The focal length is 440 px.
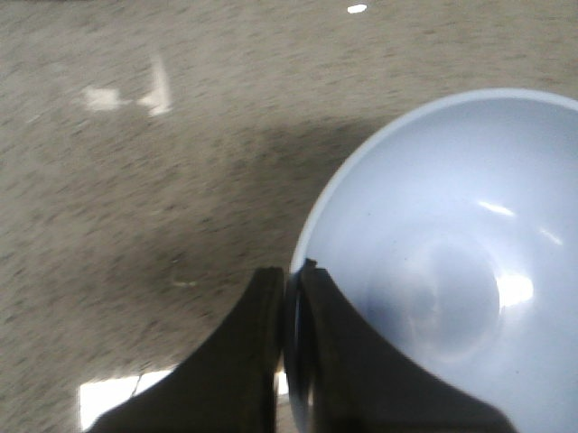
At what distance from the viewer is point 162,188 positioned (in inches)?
9.50

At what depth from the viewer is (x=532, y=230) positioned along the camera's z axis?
6.60 inches

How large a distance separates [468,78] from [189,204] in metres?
0.191

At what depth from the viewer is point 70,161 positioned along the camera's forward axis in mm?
237

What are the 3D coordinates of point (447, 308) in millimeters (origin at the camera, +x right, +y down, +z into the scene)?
(61, 43, 171)

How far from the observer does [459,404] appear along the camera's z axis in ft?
0.207

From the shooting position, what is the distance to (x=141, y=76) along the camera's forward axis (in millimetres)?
251

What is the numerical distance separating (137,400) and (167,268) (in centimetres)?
17.6

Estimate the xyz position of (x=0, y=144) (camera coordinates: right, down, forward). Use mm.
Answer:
(-151, -27, 233)

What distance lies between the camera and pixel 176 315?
230 mm

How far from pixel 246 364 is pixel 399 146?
96 millimetres

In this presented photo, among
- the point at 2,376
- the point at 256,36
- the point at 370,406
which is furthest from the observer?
the point at 256,36

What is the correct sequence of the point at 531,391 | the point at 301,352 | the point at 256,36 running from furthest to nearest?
1. the point at 256,36
2. the point at 531,391
3. the point at 301,352

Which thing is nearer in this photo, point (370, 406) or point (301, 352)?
point (370, 406)

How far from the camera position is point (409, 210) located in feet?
0.538

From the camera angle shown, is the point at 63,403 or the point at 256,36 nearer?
the point at 63,403

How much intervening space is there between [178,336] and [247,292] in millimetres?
142

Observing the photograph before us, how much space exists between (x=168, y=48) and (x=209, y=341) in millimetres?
215

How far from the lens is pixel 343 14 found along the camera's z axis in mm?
278

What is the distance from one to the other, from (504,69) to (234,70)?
0.174 meters

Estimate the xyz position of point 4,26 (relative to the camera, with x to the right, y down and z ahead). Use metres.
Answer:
(-0.157, -0.093, 0.244)

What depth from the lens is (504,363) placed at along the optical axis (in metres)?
0.168

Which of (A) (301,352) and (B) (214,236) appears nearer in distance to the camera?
(A) (301,352)
